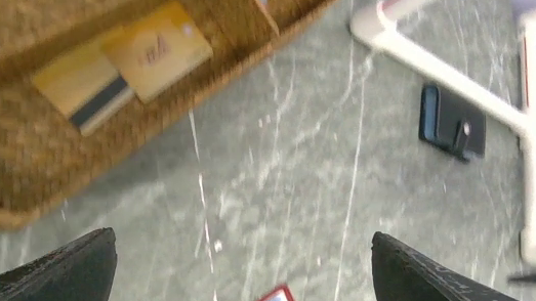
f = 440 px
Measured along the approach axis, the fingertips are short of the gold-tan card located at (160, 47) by 239mm.
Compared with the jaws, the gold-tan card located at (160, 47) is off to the left.
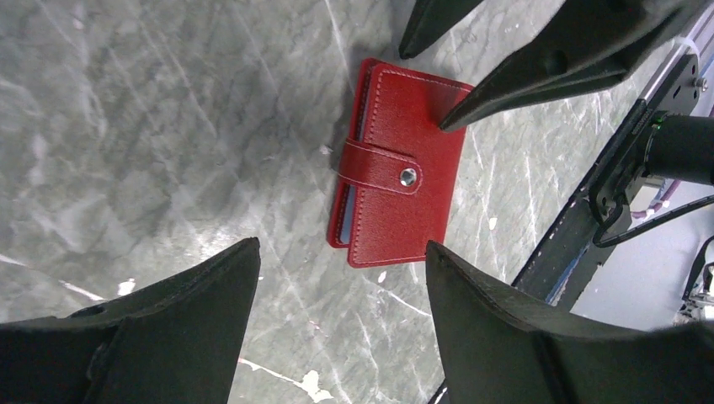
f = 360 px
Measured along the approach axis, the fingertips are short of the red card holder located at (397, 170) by 51mm.
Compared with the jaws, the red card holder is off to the right.
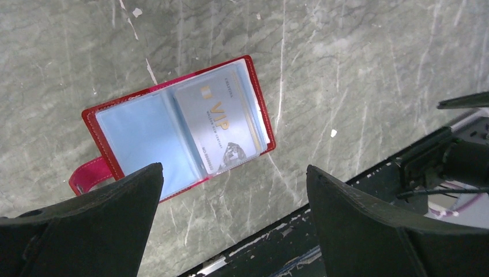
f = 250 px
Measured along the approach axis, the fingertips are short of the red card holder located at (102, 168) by 36mm.
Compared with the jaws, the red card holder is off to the left.
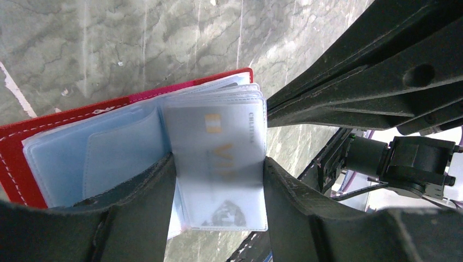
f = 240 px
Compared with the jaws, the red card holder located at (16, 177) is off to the left.
